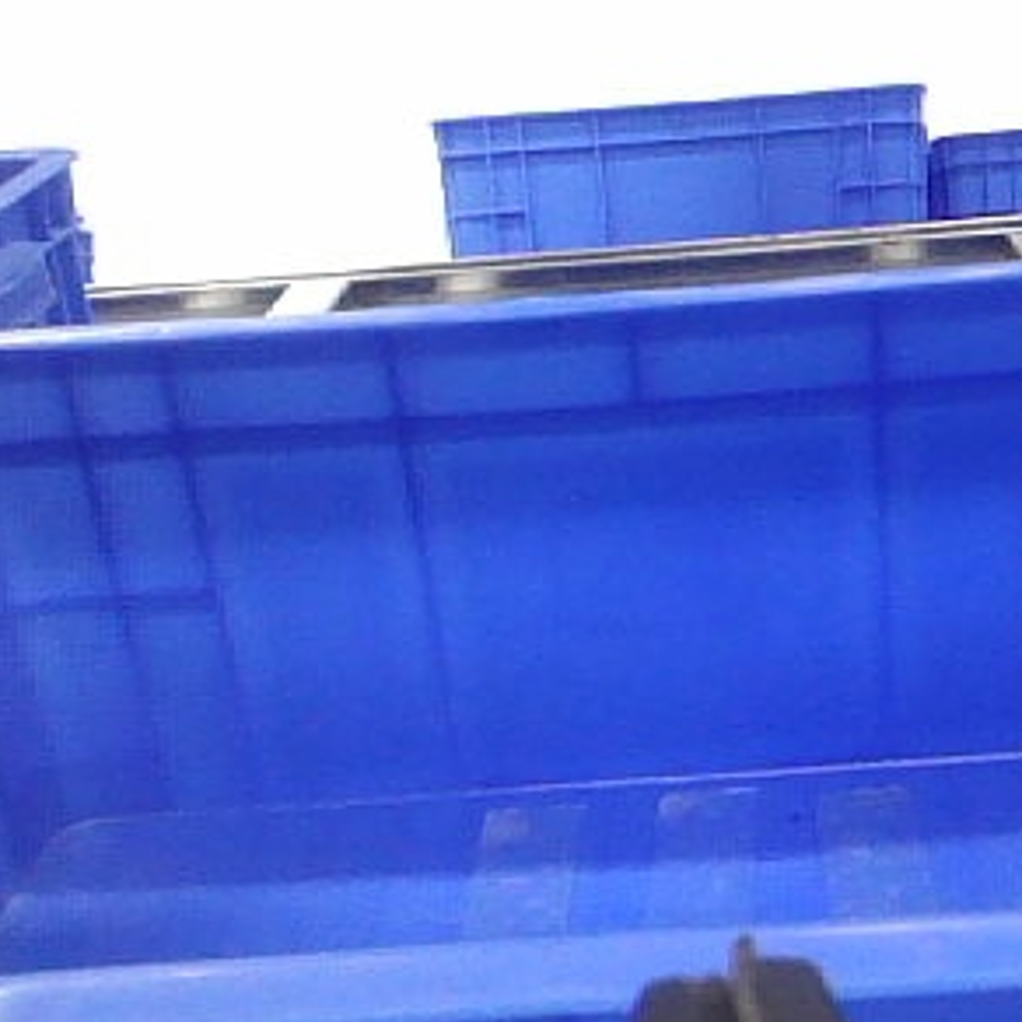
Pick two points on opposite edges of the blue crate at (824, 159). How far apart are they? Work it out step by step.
Physical span ≈ 42.1 cm
Edges: (447, 189), (925, 152)
Apparent span = √((925 - 447)² + (189 - 152)²) = 479 px
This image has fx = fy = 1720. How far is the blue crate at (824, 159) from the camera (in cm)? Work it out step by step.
Distance = focal length · physical span / apparent span = 1720 · 42.1 / 479 = 151.2 cm
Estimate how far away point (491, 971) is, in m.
0.21
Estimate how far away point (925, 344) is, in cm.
49.4
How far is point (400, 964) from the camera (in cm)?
21.3
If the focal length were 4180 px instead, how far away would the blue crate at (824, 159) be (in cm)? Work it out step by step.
Distance = focal length · physical span / apparent span = 4180 · 42.1 / 479 = 367.4 cm
